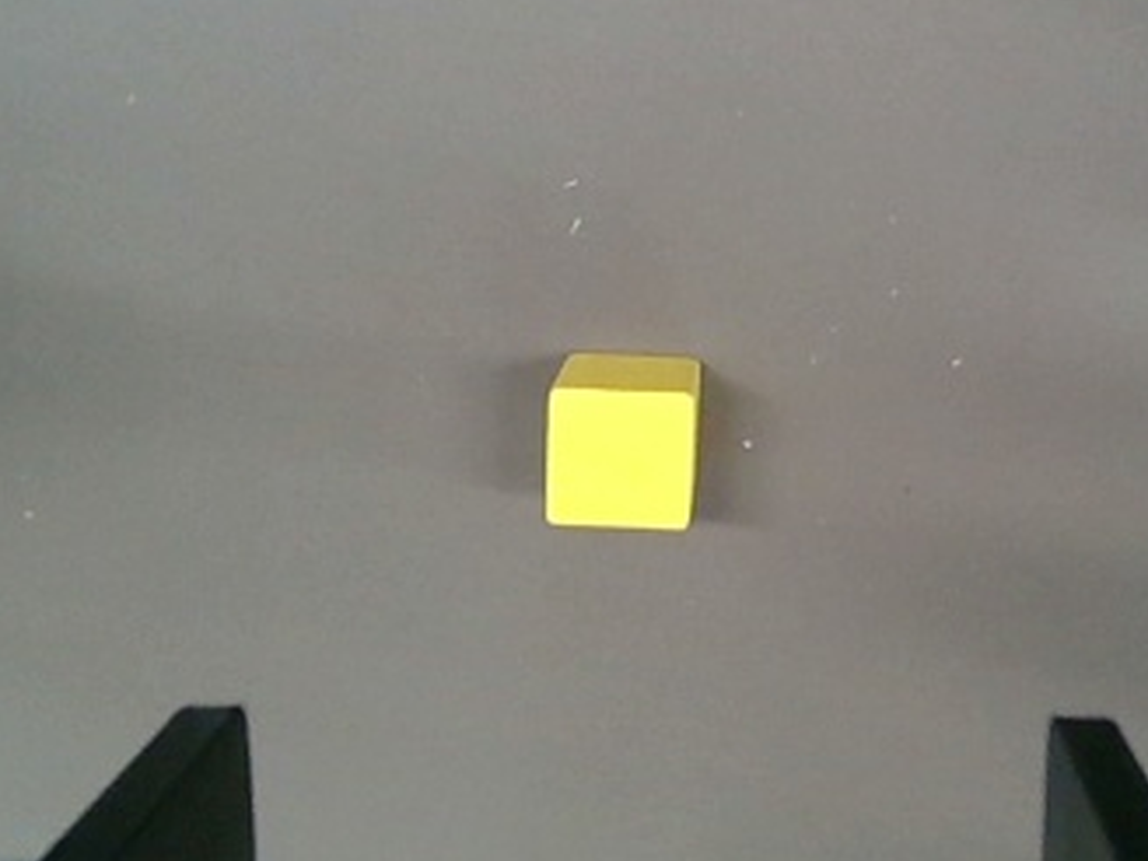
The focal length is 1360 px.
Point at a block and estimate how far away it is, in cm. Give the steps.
Location: (621, 411)
Opposite edges: (618, 525), (627, 354)
Span in the image = √((627 − 618)² + (525 − 354)²) = 171 px
Real span ≈ 6.2 cm
Depth = focal length × real span / span in the image = 1360 × 6.2 / 171 = 49.3 cm
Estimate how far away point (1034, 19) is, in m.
0.48
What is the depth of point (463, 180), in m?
0.50
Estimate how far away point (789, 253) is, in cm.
49.7
